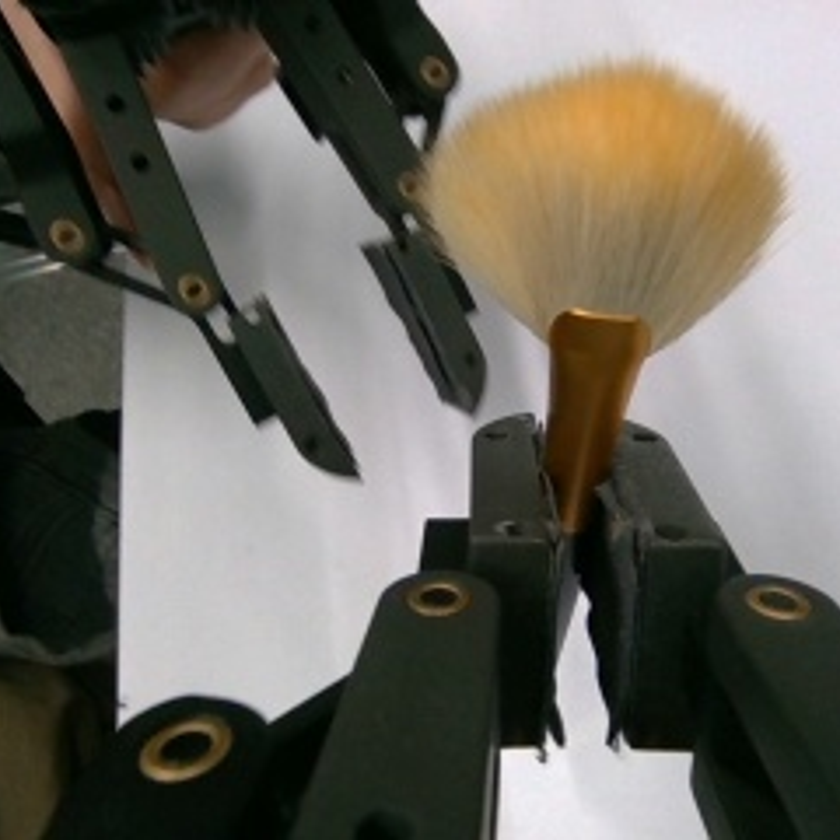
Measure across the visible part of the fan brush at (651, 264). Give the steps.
Real span ≈ 3.0 cm
Edges: (523, 321), (782, 207)
Span in pixels = √((782 − 523)² + (321 − 207)²) = 283 px
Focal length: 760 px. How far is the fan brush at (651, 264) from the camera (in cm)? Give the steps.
Depth = focal length × real span / span in pixels = 760 × 3.0 / 283 = 8.1 cm
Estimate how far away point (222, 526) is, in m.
0.25
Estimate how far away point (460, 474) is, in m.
0.25
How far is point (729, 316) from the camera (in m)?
0.26
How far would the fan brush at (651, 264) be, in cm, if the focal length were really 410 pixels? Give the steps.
Depth = focal length × real span / span in pixels = 410 × 3.0 / 283 = 4.3 cm
